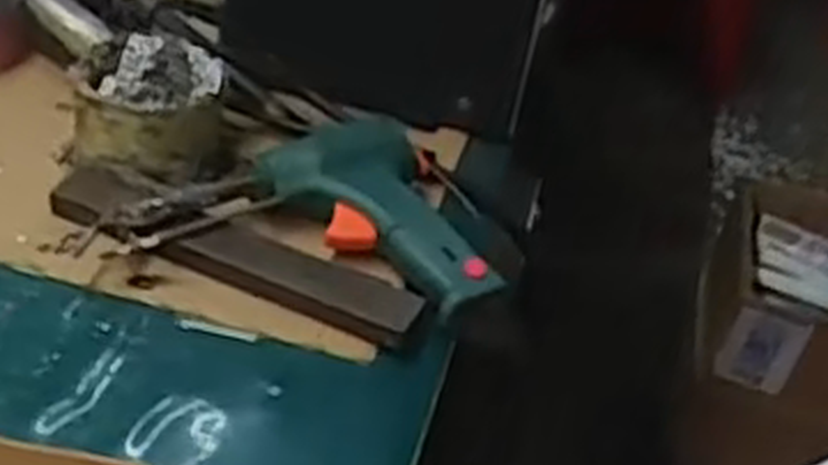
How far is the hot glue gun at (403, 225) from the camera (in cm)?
68.4
